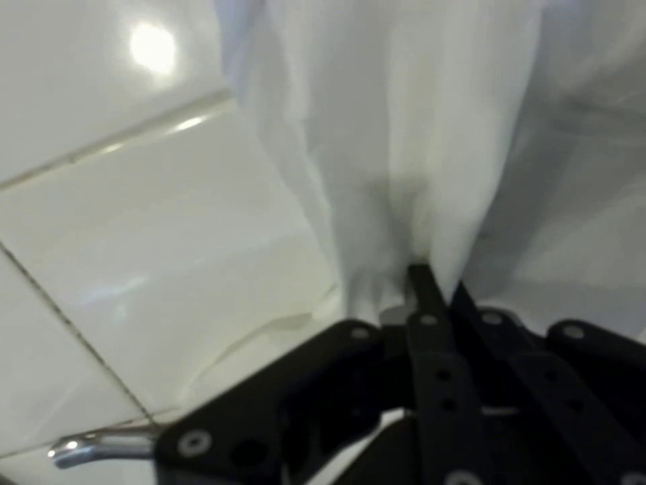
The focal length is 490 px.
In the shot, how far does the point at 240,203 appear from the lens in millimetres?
162

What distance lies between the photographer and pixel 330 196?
0.157 meters

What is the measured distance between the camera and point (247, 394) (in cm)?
9.9

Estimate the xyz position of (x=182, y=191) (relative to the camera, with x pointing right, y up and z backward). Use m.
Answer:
(-0.045, 0.016, -0.162)

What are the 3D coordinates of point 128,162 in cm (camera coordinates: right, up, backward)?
(-6.0, 2.5, -15.8)

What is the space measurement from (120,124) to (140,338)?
0.085 m

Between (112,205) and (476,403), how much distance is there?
0.131 m

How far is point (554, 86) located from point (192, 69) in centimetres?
10.2

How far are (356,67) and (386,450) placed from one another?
0.331 feet

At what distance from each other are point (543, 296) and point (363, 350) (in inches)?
3.68

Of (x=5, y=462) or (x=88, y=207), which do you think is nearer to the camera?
(x=88, y=207)

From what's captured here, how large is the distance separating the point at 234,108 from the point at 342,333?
75 millimetres

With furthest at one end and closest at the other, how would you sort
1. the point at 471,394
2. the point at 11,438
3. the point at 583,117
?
the point at 11,438 > the point at 583,117 > the point at 471,394

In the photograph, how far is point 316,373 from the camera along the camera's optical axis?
4.09 inches

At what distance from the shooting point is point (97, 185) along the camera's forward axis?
0.533 ft

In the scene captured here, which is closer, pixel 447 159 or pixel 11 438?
pixel 447 159

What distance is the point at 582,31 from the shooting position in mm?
130

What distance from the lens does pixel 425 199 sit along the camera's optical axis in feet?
0.516

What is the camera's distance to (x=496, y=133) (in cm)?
14.1

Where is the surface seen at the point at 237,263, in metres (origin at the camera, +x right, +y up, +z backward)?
(-0.030, -0.007, -0.175)

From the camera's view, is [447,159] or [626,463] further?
[447,159]

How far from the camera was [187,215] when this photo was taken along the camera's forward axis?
16.6 cm

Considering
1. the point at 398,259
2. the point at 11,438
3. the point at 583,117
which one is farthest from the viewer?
the point at 11,438
